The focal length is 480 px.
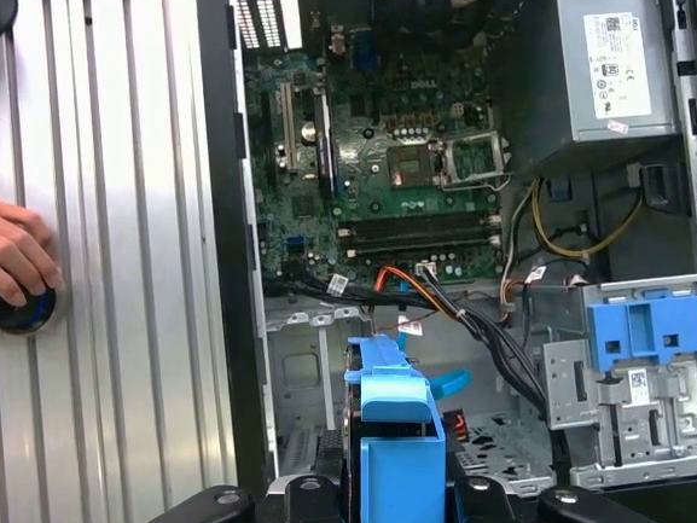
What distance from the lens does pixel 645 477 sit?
324 mm

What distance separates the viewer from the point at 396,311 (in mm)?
434

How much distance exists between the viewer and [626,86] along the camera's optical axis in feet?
1.144

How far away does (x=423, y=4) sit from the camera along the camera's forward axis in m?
0.376

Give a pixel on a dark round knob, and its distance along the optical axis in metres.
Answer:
(15,309), 0.432 metres

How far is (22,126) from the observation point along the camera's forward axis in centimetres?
49.0

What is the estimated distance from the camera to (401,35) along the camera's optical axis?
1.380ft

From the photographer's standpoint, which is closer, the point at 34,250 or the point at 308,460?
the point at 308,460

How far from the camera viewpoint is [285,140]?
1.528ft

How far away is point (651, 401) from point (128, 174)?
1.654 ft

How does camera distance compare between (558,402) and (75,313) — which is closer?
(558,402)

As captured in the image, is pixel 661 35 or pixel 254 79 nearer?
pixel 661 35

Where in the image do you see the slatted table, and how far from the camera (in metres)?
(128, 215), 0.489 metres

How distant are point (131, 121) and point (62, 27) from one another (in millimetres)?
123

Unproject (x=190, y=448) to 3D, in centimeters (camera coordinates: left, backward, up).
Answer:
(15.9, -47.9, -18.9)

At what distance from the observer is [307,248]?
474mm

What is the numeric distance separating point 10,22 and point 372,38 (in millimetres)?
378

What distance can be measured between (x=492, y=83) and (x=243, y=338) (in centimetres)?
36.1

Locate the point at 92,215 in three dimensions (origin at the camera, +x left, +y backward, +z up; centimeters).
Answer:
(26.0, -48.7, 4.7)
